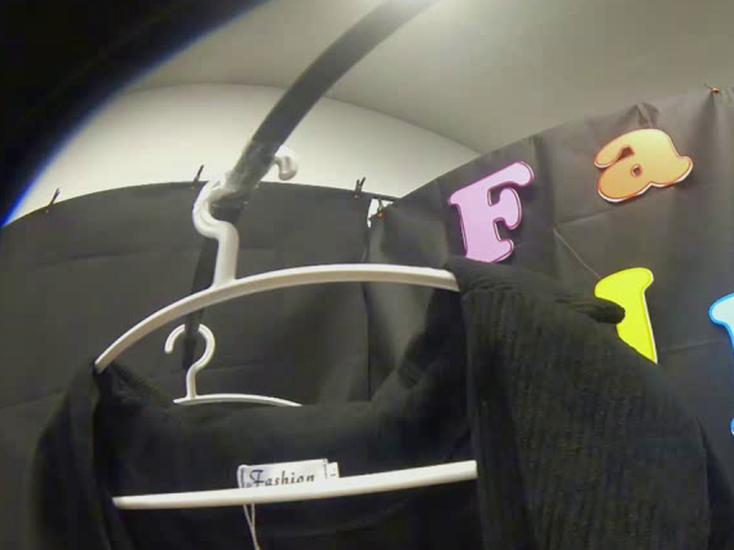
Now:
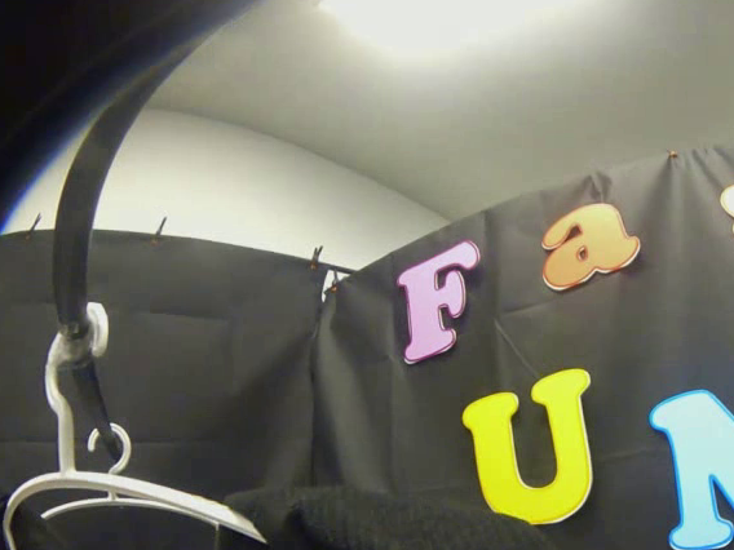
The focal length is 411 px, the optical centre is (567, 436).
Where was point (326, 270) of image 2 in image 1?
[370, 199]
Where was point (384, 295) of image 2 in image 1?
[434, 214]
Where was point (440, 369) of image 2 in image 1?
[500, 278]
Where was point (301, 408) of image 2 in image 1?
[354, 328]
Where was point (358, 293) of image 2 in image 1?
[406, 216]
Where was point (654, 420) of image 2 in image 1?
[714, 314]
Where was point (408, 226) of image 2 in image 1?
[450, 160]
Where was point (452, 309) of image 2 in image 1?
[508, 221]
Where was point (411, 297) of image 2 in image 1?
[464, 213]
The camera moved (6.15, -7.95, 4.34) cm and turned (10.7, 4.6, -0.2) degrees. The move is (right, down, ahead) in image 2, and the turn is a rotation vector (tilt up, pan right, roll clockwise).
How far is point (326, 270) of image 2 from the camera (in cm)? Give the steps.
Match in image 1: (370, 199)
Lens distortion: too large to triangulate
Depth ≈ 119.9 cm
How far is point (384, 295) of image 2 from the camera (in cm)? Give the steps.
Match in image 1: (434, 214)
Lens distortion: too large to triangulate
Depth ≈ 105.2 cm
